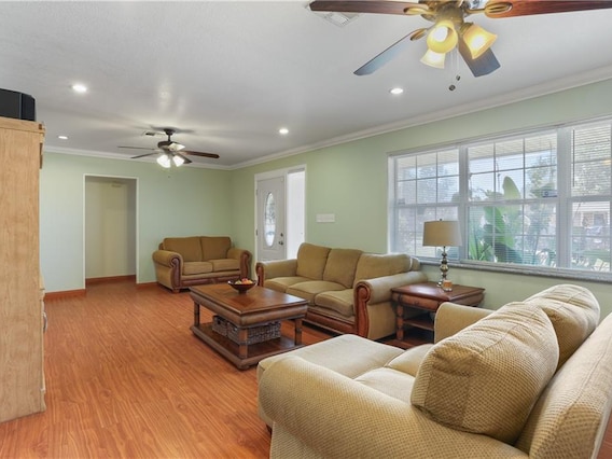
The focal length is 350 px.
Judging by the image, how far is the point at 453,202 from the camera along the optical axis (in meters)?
3.80

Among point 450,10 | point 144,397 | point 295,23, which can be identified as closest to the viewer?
point 450,10

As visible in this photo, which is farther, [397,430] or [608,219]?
[608,219]

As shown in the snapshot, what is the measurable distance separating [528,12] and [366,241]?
3.27 meters

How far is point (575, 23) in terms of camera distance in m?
2.12

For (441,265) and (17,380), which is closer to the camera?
(17,380)

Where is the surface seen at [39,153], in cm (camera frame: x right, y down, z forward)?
(-175, -50, 228)

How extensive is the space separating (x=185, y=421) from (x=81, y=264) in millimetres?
4772

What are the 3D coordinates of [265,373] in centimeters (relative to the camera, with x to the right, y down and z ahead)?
(-16, 58, 140)

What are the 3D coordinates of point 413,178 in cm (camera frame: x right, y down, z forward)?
(130, -62, 421)

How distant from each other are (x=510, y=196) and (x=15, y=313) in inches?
160

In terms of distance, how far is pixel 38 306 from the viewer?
89.0 inches

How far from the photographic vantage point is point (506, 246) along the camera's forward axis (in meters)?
3.39

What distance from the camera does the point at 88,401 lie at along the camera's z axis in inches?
95.2

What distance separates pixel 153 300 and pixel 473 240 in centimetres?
468

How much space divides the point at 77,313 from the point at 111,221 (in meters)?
2.91

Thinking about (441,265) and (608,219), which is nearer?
(608,219)

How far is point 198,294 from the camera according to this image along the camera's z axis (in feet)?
12.0

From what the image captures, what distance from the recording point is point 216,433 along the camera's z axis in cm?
207

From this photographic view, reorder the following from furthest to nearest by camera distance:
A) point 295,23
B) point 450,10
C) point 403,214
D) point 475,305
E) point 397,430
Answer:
1. point 403,214
2. point 475,305
3. point 295,23
4. point 450,10
5. point 397,430

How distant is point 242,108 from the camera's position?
3695mm

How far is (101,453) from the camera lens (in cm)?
188

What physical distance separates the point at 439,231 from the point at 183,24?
269 centimetres
